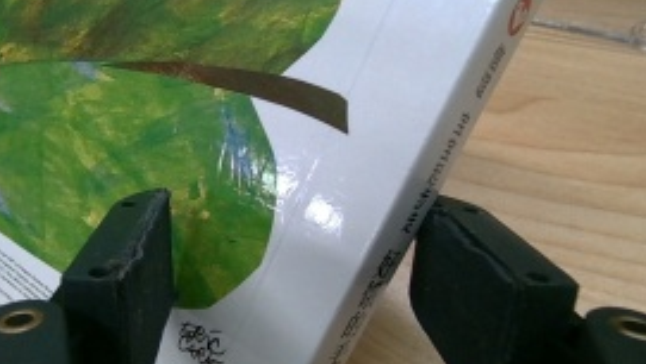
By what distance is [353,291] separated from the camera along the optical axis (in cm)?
8.3

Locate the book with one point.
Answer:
[103,108]

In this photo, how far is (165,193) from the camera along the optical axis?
8.9 centimetres

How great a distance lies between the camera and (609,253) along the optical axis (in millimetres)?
151

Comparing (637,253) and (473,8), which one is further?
(637,253)

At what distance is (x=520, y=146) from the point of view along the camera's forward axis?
0.180 metres

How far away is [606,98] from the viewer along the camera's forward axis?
0.191 m

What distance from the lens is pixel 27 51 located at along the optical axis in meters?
0.102

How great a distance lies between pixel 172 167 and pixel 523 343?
63mm

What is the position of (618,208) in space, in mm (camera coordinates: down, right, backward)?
(8, 83, -161)

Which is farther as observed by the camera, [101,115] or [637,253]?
[637,253]

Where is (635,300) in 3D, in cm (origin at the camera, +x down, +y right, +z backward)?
(3.1, 7.8, -14.1)

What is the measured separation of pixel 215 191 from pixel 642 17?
196 mm

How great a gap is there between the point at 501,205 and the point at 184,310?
0.109 meters

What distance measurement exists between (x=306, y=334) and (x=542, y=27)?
0.184 m

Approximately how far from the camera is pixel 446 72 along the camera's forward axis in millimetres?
80

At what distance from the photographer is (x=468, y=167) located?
6.95 inches
